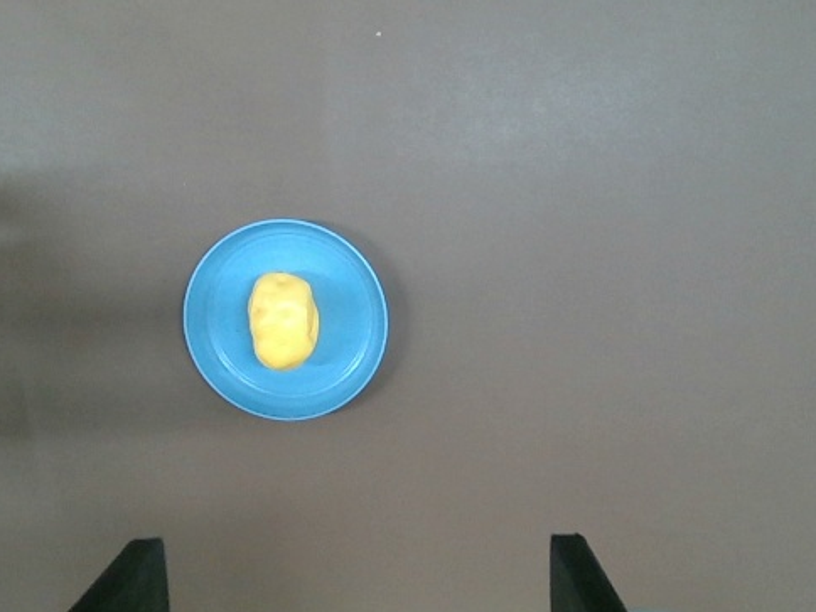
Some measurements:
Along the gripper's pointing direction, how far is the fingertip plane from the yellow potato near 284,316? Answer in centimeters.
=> 43.4 cm
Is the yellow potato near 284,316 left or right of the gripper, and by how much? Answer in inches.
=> 3.6 in to the left
